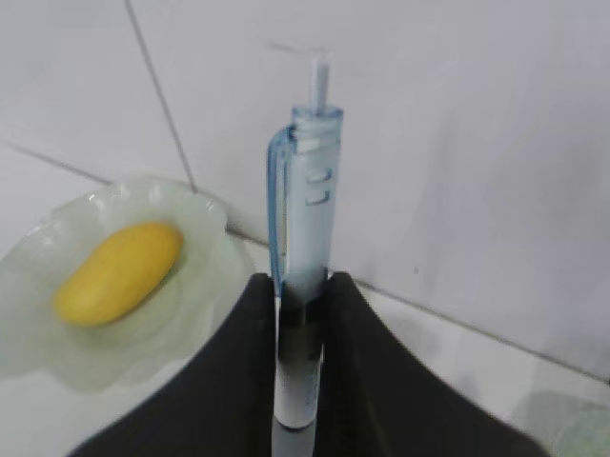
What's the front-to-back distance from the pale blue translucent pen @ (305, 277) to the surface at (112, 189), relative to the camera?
approx. 37.1 cm
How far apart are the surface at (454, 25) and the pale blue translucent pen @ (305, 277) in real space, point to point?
approx. 16.6 cm
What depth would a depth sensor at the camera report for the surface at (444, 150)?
approx. 28.0 cm
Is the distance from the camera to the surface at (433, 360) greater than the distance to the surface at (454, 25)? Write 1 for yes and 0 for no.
1
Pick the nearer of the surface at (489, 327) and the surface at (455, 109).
the surface at (455, 109)
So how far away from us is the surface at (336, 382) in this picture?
approx. 9.7 cm
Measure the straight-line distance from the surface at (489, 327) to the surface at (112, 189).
approx. 37.9 cm
